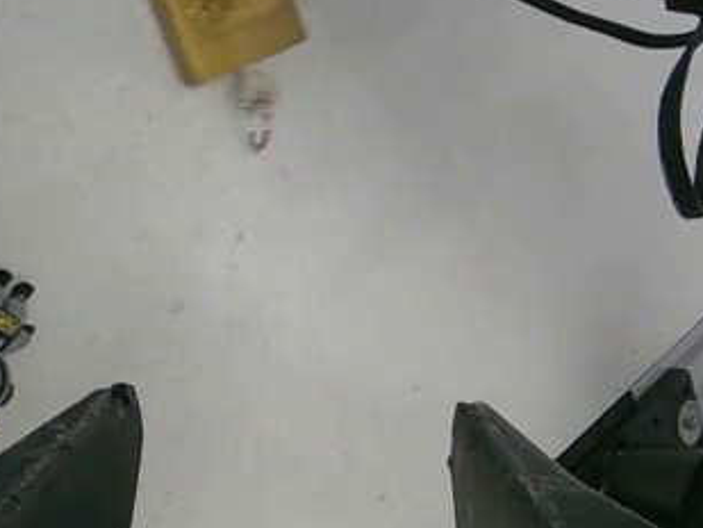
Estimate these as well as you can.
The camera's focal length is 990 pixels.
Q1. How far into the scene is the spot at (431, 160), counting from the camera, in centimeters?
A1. Approximately 51.3 cm

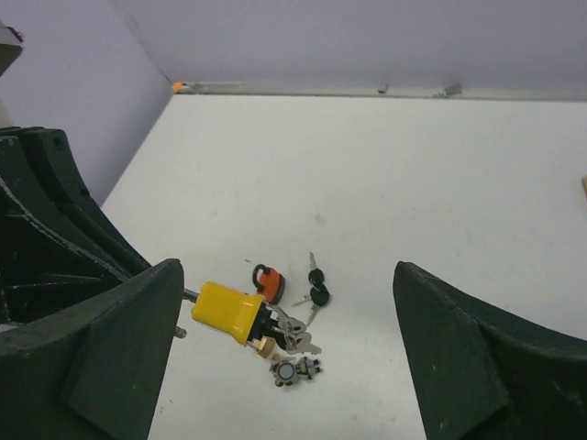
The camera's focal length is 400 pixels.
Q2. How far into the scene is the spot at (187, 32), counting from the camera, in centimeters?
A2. Approximately 81.7 cm

